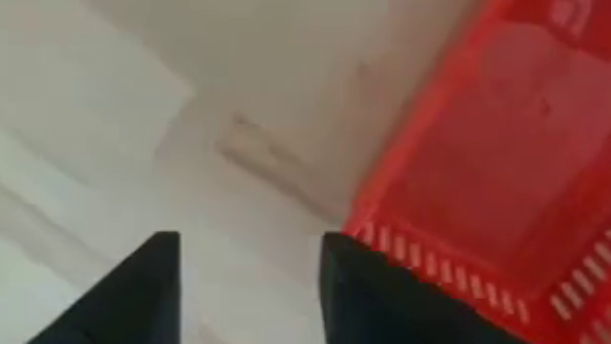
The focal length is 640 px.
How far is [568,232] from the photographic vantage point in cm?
28.7

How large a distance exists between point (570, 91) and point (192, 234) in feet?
0.554

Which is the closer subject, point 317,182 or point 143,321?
point 143,321

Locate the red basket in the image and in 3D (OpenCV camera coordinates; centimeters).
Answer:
(584, 119), at (10.7, -2.1, 26.8)

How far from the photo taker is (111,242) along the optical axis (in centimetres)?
29.9

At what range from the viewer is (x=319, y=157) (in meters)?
0.281

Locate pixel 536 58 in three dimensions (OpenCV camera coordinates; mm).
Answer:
(87, -44, 259)

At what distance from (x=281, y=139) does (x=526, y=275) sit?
0.119 m

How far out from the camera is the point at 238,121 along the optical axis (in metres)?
0.275

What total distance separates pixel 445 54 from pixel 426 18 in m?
0.017

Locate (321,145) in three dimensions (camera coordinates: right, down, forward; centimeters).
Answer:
(0.5, -1.2, 27.9)

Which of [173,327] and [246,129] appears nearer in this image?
[173,327]

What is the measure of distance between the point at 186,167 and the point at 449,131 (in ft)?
0.370

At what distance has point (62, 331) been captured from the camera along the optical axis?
64 mm

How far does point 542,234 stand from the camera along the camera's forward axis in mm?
286

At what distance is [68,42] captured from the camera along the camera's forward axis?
260 mm

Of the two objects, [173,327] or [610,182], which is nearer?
[173,327]

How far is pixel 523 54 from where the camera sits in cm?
25.8
